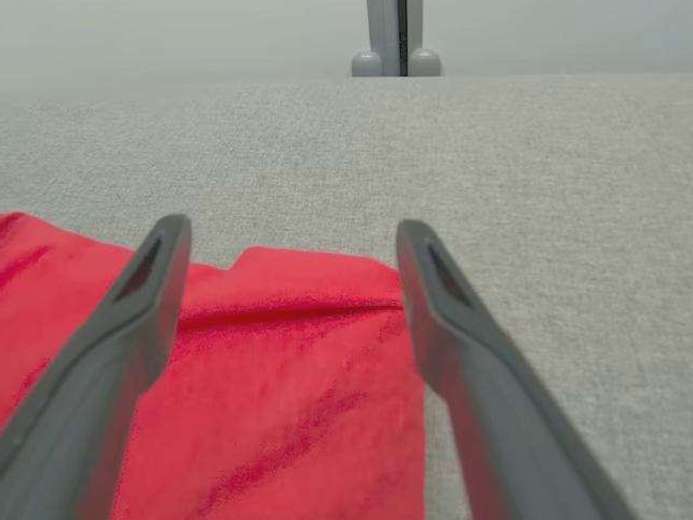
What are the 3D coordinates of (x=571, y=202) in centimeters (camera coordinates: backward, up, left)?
(-25.3, 2.7, -10.5)

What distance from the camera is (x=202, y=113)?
35.5 cm

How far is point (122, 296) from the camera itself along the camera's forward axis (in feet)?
0.270

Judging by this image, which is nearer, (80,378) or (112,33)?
(80,378)

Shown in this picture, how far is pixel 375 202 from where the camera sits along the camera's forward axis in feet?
0.864

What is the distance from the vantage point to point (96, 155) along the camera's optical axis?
1.066ft

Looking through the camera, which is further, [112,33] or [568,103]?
[112,33]

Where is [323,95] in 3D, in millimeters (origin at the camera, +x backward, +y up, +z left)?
(-366, 118, 16)

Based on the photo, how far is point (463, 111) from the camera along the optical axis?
32.4 cm

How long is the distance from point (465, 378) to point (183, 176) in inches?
10.09

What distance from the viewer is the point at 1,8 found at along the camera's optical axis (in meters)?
0.667

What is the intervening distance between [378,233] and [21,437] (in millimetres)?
199

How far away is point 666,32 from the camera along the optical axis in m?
0.561

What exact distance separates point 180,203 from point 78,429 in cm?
22.9

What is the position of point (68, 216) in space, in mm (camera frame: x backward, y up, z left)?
(-280, 24, 156)

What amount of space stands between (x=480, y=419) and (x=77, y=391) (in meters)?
0.053

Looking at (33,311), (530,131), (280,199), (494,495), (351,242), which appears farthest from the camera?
(530,131)

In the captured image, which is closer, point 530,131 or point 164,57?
point 530,131

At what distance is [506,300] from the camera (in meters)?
0.216

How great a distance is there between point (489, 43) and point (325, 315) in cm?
53.2

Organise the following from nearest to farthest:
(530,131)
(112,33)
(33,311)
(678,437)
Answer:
1. (678,437)
2. (33,311)
3. (530,131)
4. (112,33)

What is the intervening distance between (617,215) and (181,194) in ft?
0.719

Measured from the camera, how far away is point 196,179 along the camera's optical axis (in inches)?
11.55
